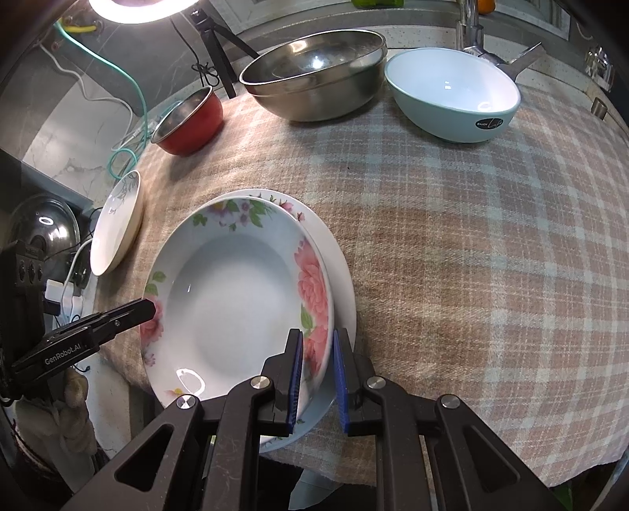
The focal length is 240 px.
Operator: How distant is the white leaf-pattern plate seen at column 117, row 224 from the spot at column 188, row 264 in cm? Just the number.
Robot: 28.1
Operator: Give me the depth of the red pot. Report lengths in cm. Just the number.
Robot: 21.8
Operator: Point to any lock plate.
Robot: Not in view
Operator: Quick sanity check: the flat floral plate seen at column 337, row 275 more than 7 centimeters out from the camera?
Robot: Yes
